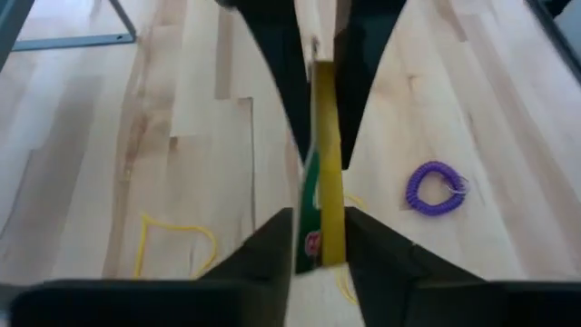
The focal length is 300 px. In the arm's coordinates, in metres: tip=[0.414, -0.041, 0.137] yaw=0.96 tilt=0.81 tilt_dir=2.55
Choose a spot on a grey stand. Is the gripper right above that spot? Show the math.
Grey stand: pixel (125, 37)
Spot straight below the gripper: (320, 217)
Offset right in the picture ≈ -0.227 m
Offset up in the picture ≈ 0.279 m
Picture right, in the arm's axes = (cos(yaw), sin(yaw)) = (cos(0.96), sin(0.96)) = (0.574, 0.819)
Picture up, in the arm's axes = (-sin(yaw), cos(yaw)) = (-0.819, 0.574)
Move = offset right × picture right + offset up × picture up = -0.227 × (0.574, 0.819) + 0.279 × (-0.819, 0.574) = (-0.359, -0.026) m
Target = tip + move = (0.414, -0.041) + (-0.359, -0.026) = (0.055, -0.067) m
Length of the move = √((-0.359)² + (-0.026)²) = 0.360 m
Lined up (within 0.02 m)? 0.360 ≥ 0.02, so no
